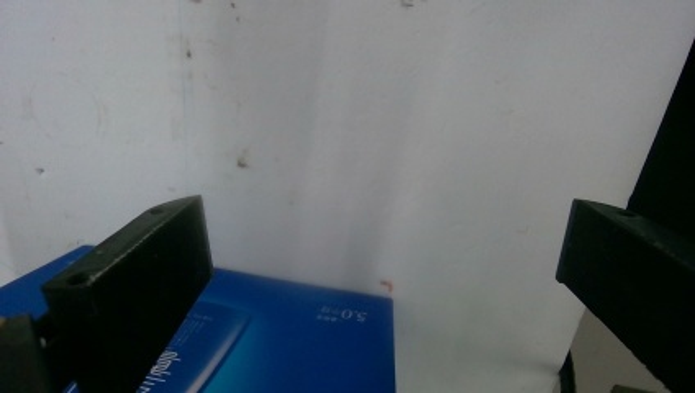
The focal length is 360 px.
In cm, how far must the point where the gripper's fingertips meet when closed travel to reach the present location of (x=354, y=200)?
13.1

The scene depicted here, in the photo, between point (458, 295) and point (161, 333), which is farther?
point (458, 295)

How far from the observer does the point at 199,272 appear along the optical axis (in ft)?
0.295

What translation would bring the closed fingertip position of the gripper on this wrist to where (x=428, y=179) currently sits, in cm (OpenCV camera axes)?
(4.4, -1.9, 12.2)

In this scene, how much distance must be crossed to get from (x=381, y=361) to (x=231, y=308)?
10.0 centimetres

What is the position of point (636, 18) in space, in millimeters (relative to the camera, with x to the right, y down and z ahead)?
(160, -99, 196)

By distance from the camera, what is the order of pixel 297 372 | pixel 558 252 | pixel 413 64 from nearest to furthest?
pixel 297 372 → pixel 413 64 → pixel 558 252

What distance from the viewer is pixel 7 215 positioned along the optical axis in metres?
0.276

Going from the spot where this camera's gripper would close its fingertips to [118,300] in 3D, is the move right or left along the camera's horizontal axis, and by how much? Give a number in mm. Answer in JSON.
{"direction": "left", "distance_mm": 50}

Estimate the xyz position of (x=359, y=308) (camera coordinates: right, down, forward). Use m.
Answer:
(0.008, 0.078, 0.249)

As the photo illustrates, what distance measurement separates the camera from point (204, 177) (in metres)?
0.250

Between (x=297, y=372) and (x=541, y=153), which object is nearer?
(x=297, y=372)

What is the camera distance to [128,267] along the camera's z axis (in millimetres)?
66

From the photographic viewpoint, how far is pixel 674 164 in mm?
219

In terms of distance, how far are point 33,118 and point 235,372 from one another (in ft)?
0.750

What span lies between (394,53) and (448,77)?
0.036 m

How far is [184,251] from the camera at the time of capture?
83mm

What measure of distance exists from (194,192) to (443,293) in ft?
0.641

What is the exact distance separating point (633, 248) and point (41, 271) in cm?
31.4

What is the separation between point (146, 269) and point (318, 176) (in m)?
0.175

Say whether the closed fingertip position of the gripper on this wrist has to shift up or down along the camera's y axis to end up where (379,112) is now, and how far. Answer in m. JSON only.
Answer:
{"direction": "up", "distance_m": 0.061}

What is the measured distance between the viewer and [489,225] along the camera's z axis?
0.793 ft

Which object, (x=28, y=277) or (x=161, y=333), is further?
(x=28, y=277)

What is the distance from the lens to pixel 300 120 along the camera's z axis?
231 millimetres

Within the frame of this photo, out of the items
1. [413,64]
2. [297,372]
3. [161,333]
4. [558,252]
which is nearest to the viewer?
[161,333]

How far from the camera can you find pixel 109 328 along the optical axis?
6.1 centimetres

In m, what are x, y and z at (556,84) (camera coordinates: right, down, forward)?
(0.124, -0.067, 0.210)
